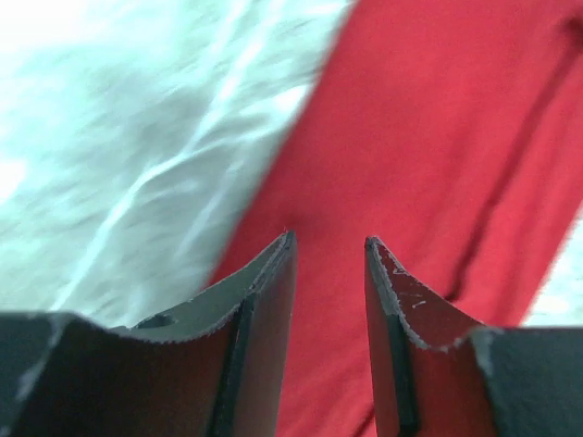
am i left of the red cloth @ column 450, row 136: yes
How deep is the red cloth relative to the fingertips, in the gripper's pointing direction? 10.3 cm
